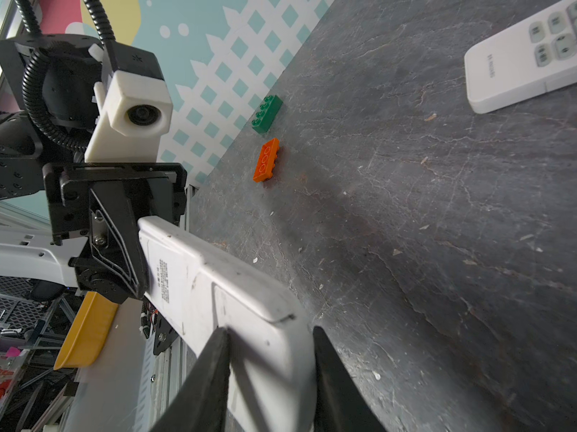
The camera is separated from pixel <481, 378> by 12.9 cm.
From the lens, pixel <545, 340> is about 12.1 cm away.
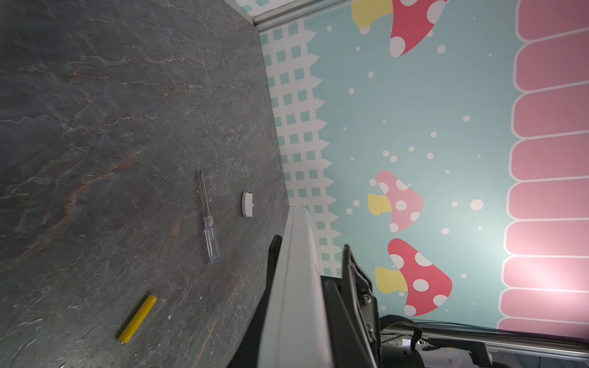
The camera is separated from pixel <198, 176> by 33.4 cm.
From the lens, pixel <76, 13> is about 20.2 cm away.
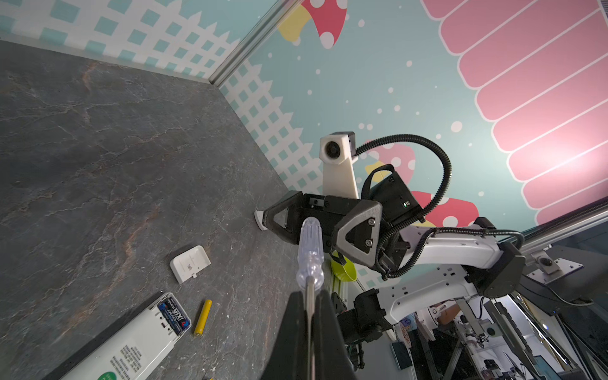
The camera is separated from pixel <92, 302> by 22.6 cm.
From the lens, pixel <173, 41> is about 50.9 cm away.
